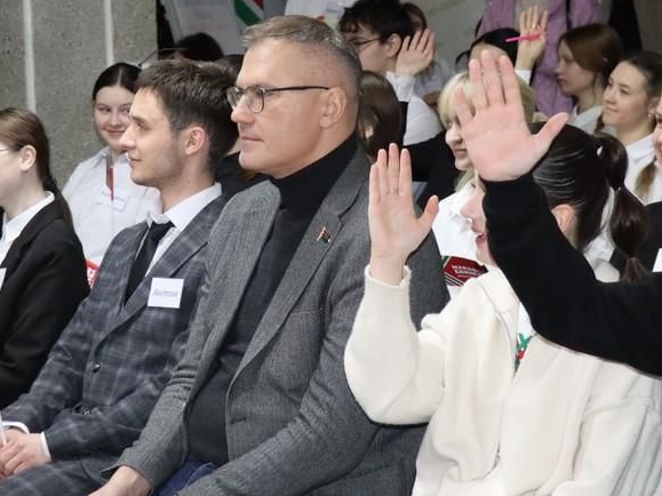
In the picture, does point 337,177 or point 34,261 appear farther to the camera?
point 34,261

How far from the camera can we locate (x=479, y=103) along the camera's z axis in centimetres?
224

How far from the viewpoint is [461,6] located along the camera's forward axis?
9.86 meters

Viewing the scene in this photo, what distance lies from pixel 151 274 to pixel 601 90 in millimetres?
2513

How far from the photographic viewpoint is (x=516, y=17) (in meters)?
6.46

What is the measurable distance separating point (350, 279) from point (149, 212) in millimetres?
1567

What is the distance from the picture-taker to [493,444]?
2.48m

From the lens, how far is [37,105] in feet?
17.5

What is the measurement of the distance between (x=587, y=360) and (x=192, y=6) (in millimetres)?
7684

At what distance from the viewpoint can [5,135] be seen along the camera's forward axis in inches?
142

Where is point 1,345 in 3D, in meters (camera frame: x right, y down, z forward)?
(-0.74, 0.22, 3.56)

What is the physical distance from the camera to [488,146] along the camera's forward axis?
7.28 feet

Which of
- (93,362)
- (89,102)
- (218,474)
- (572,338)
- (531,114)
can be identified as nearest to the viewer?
(572,338)

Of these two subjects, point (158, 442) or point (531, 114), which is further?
point (531, 114)

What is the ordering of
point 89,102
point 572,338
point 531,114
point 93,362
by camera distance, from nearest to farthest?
point 572,338, point 93,362, point 531,114, point 89,102

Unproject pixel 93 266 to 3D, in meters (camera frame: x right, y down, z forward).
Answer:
(-0.61, 0.05, 4.04)

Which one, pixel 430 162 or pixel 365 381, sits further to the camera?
pixel 430 162

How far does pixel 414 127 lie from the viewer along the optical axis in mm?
5024

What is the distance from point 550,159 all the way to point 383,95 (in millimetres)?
1618

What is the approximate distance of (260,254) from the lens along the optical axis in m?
2.92

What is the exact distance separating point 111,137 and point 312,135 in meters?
1.65

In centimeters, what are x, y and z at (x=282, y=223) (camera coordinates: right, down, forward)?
(-9, -5, 292)

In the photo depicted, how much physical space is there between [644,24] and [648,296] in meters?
3.96
